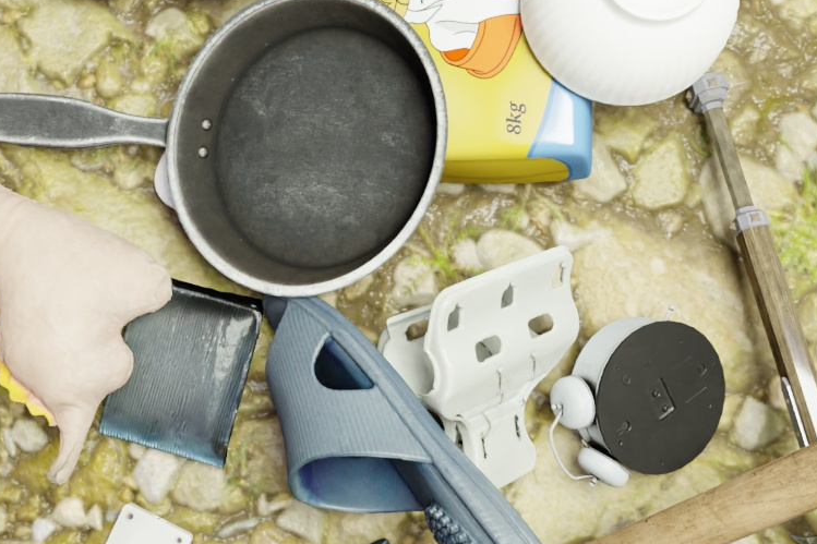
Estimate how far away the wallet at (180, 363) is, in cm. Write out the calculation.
Edge pixels: (202, 287), (159, 450)
Actual size ≈ 11.3 cm
Size in pixels = √((202 - 159)² + (450 - 287)²) = 169 px
Focal length ≈ 1000 px
Depth = focal length × actual size / size in pixels = 1000 × 11.3 / 169 = 66.9 cm
